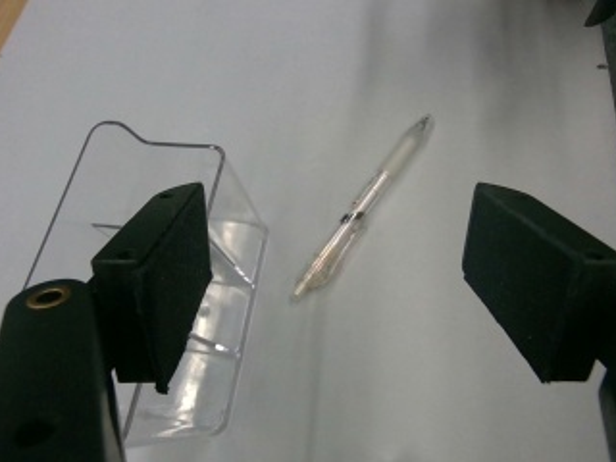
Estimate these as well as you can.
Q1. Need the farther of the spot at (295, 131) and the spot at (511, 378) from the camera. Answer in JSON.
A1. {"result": "spot at (295, 131)"}

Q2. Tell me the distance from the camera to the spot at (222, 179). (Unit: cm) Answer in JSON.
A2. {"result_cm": 18.8}

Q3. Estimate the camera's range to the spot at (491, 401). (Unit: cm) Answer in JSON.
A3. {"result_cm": 21.3}

